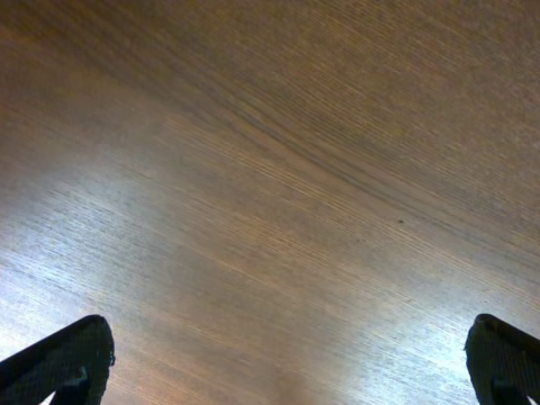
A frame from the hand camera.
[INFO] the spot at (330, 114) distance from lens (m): 0.250
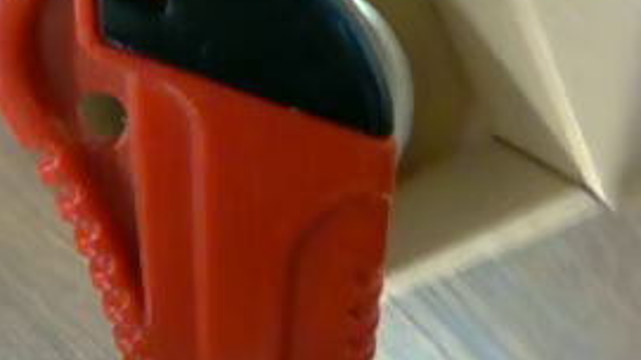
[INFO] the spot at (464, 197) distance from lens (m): 0.271
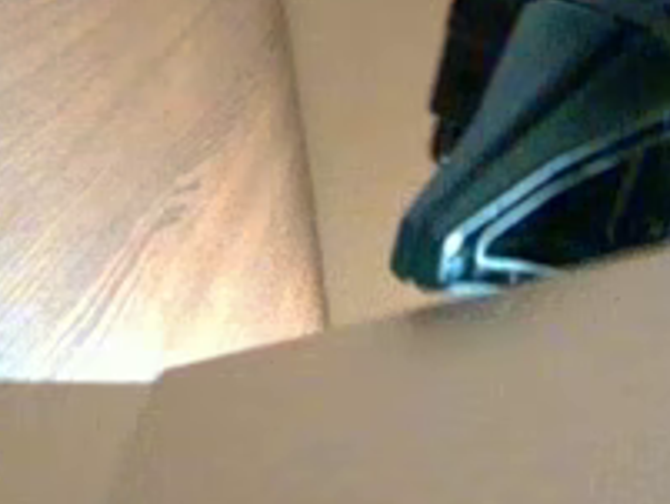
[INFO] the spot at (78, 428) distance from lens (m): 0.235
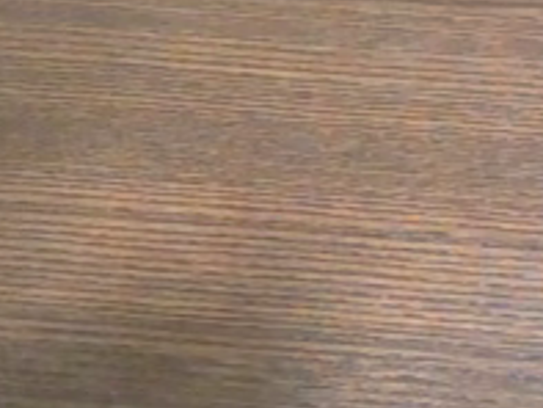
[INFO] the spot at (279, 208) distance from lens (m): 0.214
